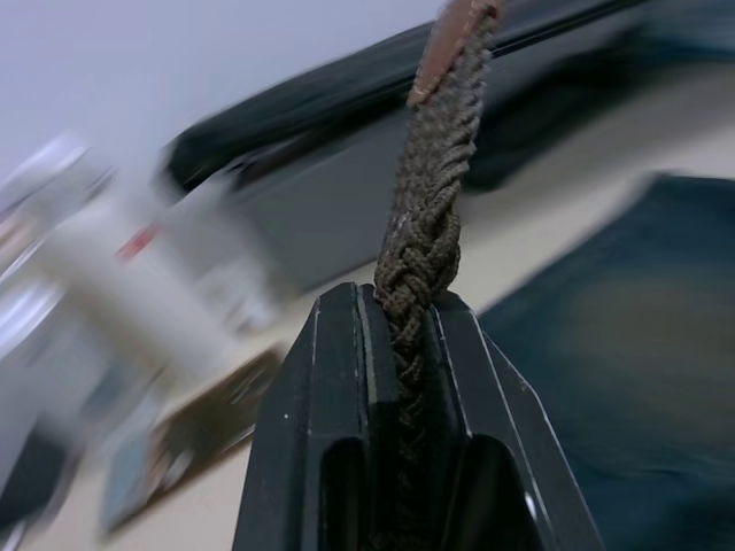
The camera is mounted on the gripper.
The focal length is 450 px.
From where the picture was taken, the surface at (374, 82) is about 330 mm away.
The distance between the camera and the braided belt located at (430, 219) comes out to 74 mm.
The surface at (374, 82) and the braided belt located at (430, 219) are 288 mm apart.
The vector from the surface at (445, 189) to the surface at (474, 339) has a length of 25 mm.
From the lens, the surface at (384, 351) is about 66 mm away.
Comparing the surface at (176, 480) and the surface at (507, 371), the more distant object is the surface at (176, 480).
